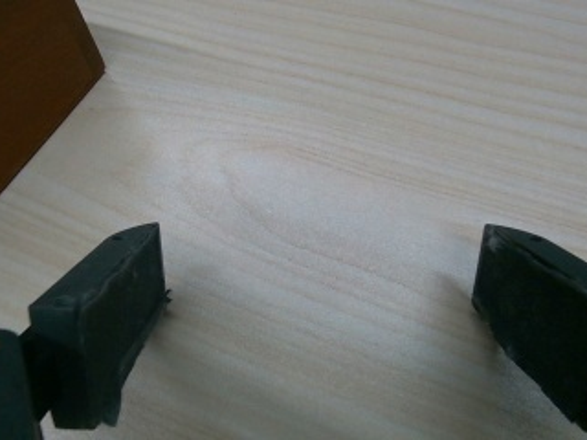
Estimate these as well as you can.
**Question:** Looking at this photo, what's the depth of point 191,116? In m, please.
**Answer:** About 0.133 m.

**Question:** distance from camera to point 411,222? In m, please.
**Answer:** 0.112 m or so.

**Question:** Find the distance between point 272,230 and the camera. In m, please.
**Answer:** Roughly 0.112 m.

